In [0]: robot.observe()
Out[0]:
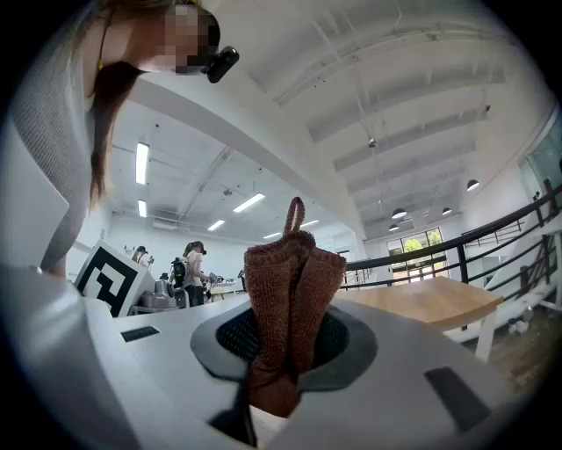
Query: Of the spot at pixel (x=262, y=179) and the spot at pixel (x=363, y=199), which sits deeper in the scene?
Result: spot at pixel (x=363, y=199)
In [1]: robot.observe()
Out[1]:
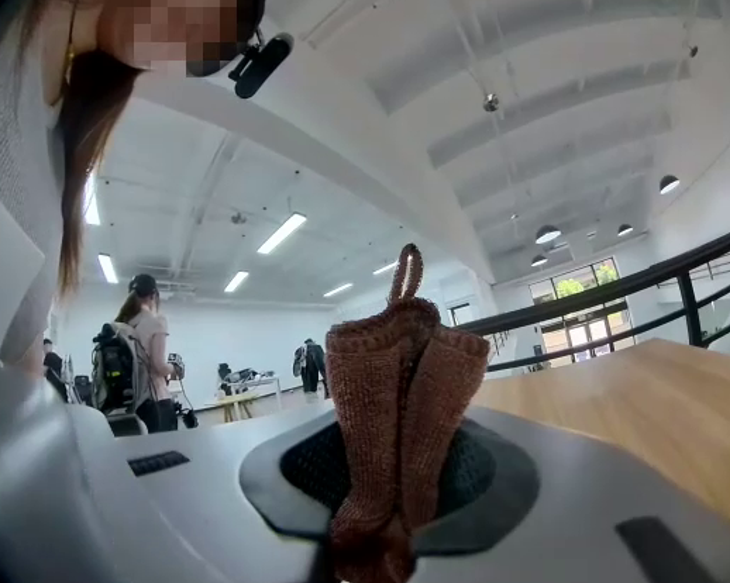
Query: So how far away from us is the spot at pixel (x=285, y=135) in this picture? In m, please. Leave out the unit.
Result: 1.05
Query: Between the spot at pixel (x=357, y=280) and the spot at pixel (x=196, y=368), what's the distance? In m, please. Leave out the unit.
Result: 5.77
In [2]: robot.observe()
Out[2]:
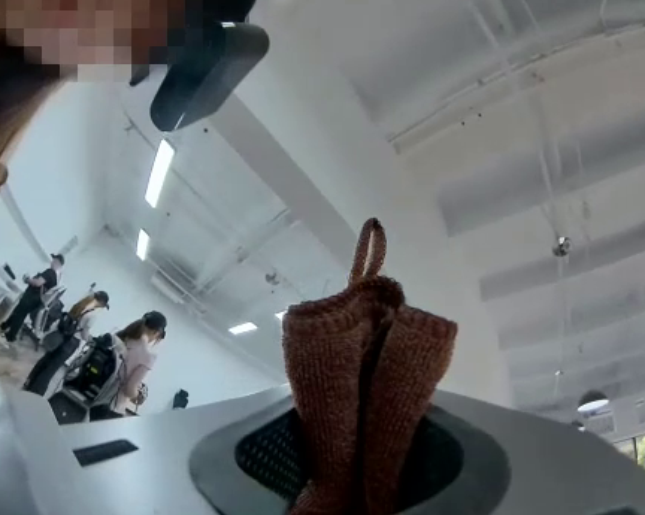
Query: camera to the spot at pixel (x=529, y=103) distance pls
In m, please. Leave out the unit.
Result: 1.31
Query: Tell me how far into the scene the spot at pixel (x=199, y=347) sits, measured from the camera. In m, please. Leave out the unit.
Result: 5.83
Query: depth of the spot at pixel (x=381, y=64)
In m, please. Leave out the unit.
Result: 1.61
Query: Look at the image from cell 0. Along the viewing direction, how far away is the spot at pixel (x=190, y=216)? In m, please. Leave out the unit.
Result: 5.49
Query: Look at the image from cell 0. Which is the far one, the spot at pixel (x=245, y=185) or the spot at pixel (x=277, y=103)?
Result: spot at pixel (x=245, y=185)
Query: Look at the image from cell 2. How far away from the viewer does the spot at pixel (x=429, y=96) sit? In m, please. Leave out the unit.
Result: 1.63
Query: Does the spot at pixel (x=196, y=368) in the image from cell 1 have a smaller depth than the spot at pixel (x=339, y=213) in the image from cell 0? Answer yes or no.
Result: No.
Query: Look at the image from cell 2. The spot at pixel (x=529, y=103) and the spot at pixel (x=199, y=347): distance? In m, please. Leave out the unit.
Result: 8.00
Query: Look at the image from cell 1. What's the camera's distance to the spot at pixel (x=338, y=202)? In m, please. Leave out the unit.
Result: 4.07
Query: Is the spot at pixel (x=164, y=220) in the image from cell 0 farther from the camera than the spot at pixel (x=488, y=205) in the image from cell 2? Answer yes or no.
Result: Yes.
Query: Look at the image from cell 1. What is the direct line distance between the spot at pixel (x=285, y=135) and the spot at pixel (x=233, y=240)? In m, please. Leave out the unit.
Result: 4.25
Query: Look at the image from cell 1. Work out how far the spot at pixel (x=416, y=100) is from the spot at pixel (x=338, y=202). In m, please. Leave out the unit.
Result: 2.36
